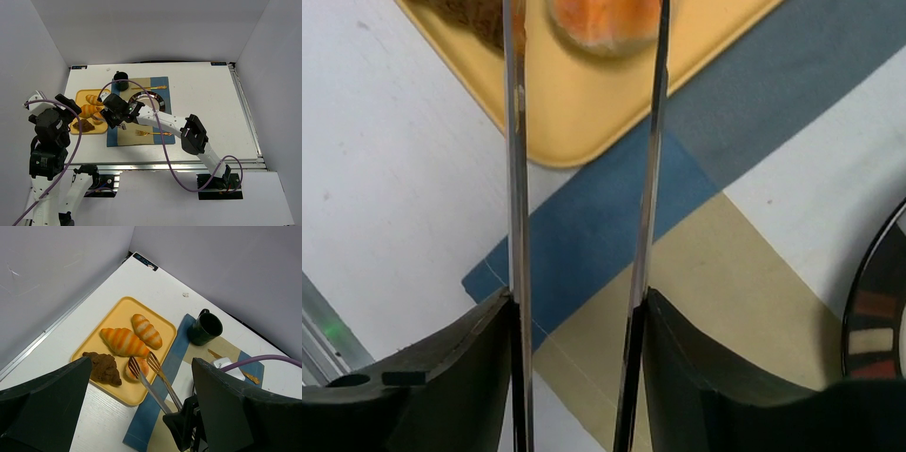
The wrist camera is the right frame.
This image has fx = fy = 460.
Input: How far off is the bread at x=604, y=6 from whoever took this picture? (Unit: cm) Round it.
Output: roughly 22 centimetres
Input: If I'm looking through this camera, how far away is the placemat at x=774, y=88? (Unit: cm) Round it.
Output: roughly 24 centimetres
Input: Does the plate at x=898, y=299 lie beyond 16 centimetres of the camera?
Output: yes
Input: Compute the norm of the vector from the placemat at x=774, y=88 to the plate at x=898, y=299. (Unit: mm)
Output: roughly 124 millimetres
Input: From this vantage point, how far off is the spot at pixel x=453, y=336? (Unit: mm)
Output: roughly 99 millimetres
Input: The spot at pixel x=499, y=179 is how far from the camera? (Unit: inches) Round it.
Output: roughly 11 inches
